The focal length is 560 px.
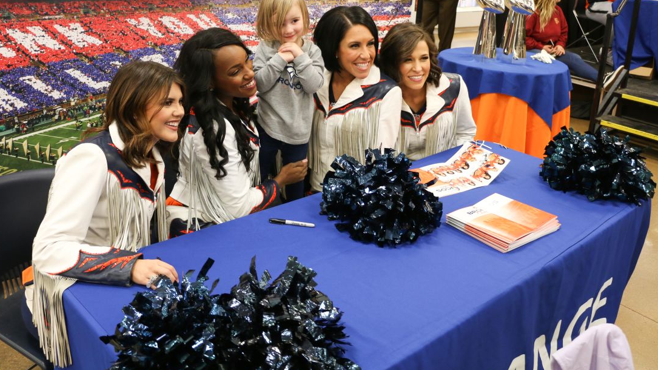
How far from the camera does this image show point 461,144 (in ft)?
8.48

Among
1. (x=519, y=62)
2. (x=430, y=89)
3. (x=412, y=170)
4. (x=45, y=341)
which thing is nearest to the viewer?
(x=45, y=341)

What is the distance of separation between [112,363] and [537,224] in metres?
1.25

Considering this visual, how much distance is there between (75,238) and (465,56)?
3062mm

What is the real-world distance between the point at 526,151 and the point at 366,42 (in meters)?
1.78

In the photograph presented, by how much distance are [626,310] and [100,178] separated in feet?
8.14

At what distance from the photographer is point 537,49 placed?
17.1 ft

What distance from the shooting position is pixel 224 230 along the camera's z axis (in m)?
1.71

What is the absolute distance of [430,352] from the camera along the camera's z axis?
126cm

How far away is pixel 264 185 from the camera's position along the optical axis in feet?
6.82

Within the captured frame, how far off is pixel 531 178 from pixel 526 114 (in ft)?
4.96

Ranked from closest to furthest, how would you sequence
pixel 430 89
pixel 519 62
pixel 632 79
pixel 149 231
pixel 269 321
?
pixel 269 321, pixel 149 231, pixel 430 89, pixel 519 62, pixel 632 79

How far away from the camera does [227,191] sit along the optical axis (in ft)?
6.30

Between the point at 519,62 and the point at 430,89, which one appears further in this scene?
the point at 519,62

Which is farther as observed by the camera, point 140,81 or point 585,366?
point 140,81

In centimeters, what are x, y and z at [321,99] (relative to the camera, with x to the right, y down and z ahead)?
(-3, -37, 241)

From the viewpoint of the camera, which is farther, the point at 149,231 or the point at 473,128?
the point at 473,128

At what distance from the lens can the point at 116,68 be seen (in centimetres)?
316

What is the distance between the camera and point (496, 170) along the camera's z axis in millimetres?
2158

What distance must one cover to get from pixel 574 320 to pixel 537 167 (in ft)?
2.19

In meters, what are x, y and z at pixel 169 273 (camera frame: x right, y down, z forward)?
(-0.39, 0.22, 1.38)

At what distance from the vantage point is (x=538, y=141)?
11.7ft

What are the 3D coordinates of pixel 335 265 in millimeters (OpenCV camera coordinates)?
(18, 217, 1529)
